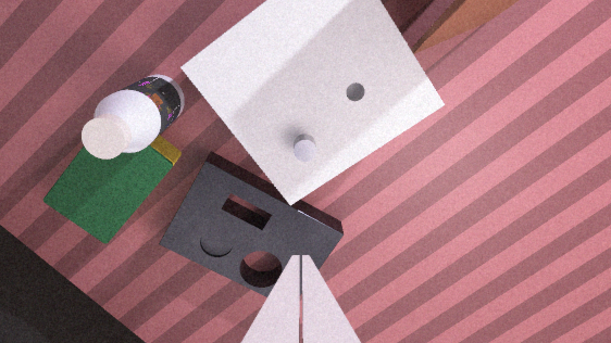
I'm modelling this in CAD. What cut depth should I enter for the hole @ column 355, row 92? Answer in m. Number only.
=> 0.014
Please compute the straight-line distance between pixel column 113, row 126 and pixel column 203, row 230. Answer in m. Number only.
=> 0.178
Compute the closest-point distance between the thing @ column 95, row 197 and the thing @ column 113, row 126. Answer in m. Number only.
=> 0.005
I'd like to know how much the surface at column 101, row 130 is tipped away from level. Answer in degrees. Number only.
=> 0
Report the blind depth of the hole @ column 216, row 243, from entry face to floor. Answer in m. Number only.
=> 0.004
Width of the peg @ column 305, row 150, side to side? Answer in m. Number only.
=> 0.019
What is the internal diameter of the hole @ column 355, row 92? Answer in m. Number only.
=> 0.015
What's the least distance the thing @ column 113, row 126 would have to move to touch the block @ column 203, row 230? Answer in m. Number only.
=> 0.047
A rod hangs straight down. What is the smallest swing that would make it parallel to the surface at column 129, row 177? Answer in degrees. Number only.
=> 90
